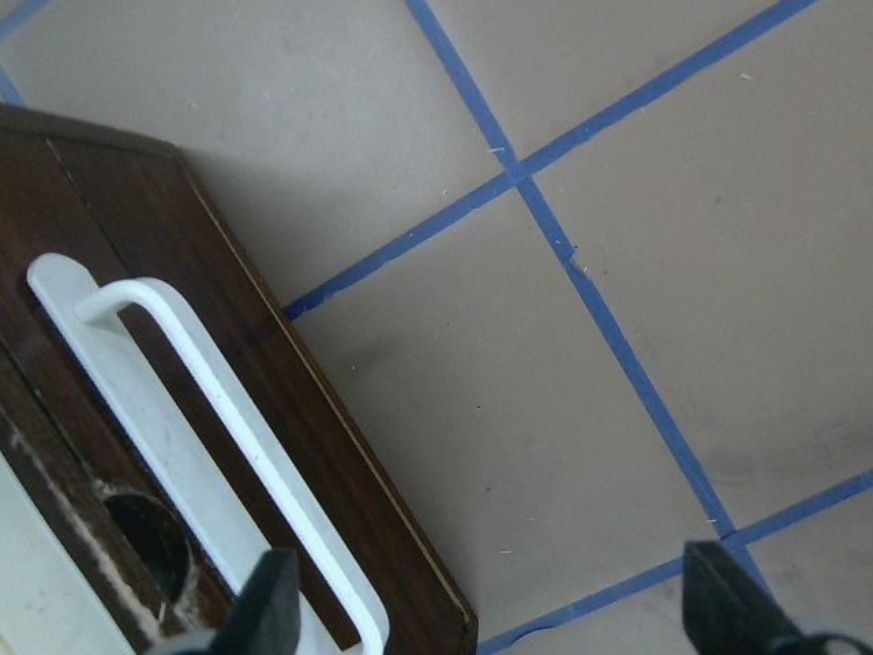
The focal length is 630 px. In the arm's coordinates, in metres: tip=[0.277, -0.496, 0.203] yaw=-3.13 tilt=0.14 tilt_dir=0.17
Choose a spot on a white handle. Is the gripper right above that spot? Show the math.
White handle: at (83, 307)
Going straight down, the gripper lands at: (511, 383)
Offset right in the image ≈ -0.139 m
Offset up in the image ≈ 0.062 m
Image right, in the arm's axes = (cos(yaw), sin(yaw)) = (cos(-3.13), sin(-3.13)) = (-1.000, -0.012)
Image up, in the arm's axes = (-sin(yaw), cos(yaw)) = (0.012, -1.000)
Move = offset right · image right + offset up · image up = -0.139 · (-1.000, -0.012) + 0.062 · (0.012, -1.000) = (0.140, -0.060) m
Target = tip + move = (0.277, -0.496) + (0.140, -0.060) = (0.417, -0.556) m
Distance to move = √(0.140² + (-0.060)²) = 0.152 m
Lined up (within 0.02 m)? 0.152 ≥ 0.02, so no
